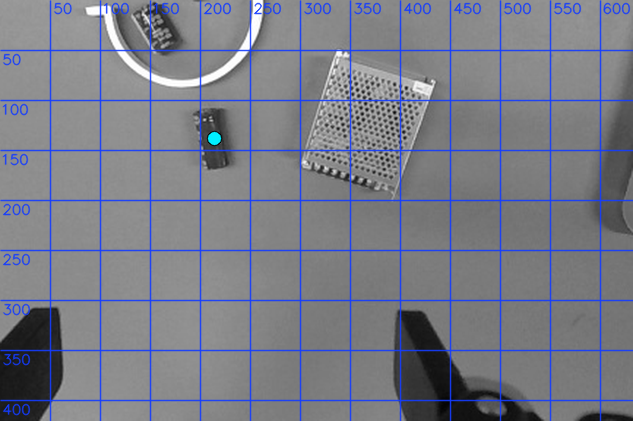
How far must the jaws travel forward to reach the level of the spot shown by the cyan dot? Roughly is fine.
44 cm

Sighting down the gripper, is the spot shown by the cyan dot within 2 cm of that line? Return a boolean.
false

